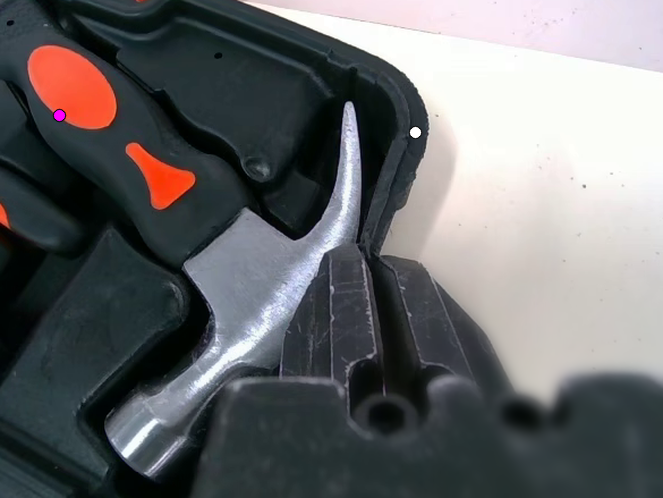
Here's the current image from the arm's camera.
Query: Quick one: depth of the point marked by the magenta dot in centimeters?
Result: 13.0 centimeters
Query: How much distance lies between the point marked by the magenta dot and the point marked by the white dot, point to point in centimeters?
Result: 10.2 centimeters
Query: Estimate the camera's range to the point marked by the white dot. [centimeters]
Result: 11.8 centimeters
